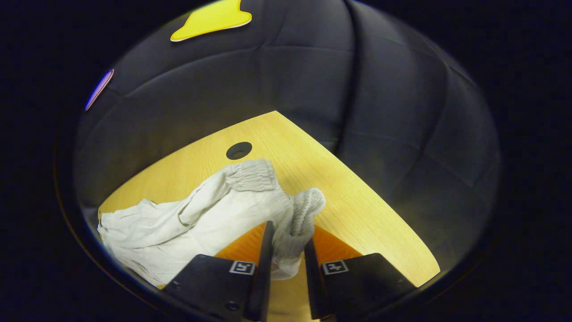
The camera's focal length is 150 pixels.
Which one is more distant from the lens: point x=275, y=168 or point x=367, y=213?
Farther: point x=275, y=168
Which is closest to the camera between point x=378, y=202 and point x=342, y=166?
That would be point x=378, y=202.
Say how far point x=218, y=203 is from point x=205, y=124. Measure in meters.
Roughly 0.274 m in a straight line.
What distance separates point x=205, y=124 from the camera? Measure in meters.
0.327 m, roughly.
What's the distance to point x=218, y=203 from the camera position? Measure in meters.
0.166 m or so.
